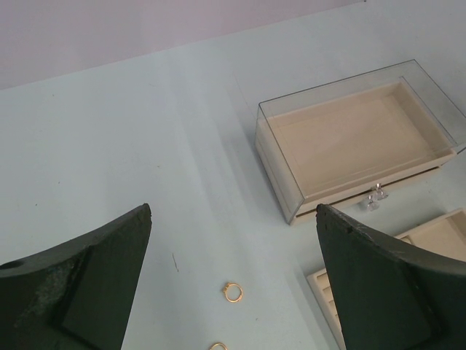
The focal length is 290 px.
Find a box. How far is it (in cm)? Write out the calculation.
Position in the image: (384, 127)
Opposite edges: (343, 80), (378, 184)
Span in pixels = √((378 − 343)² + (184 − 80)²) = 110 px
Actual span ≈ 14.6 cm
Depth = focal length × actual span / span in pixels = 290 × 14.6 / 110 = 38.5 cm
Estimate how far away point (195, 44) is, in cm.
53.9
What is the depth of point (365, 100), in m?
0.421
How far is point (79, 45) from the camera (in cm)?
46.8
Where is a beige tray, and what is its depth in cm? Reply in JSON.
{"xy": [440, 236], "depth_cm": 38.2}
